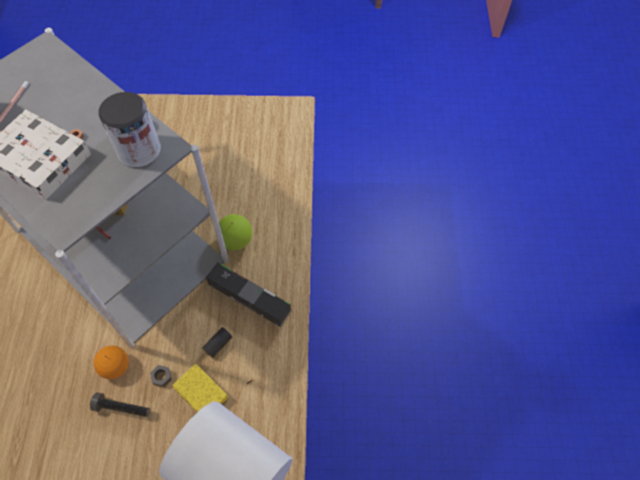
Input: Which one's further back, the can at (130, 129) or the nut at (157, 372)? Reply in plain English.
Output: For the can at (130, 129) versus the nut at (157, 372), the deeper object is the nut.
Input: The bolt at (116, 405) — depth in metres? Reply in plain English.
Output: From the lens, the bolt at (116, 405) is about 1.23 meters away.
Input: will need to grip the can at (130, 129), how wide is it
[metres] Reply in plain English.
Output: Edge to edge, the can at (130, 129) spans 0.07 meters.
